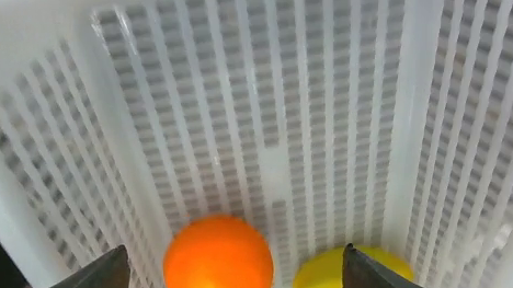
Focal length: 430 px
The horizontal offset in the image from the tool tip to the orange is 1.1 centimetres left.
